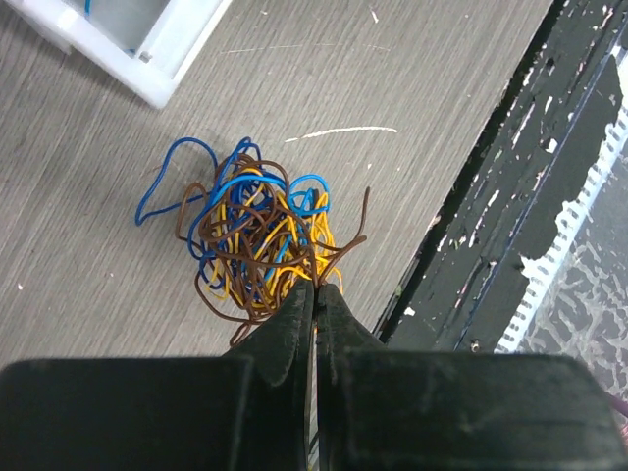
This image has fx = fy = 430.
### does the black base rail at pixel x=493, y=244 sit further than 10 centimetres away from the lens
Yes.

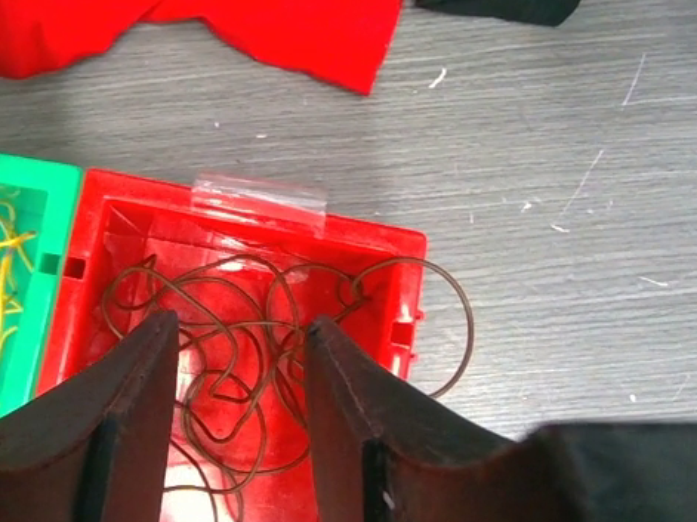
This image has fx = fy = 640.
### does the red bin at pixel x=252, y=221 sit further than 10 centimetres away from the lens
Yes.

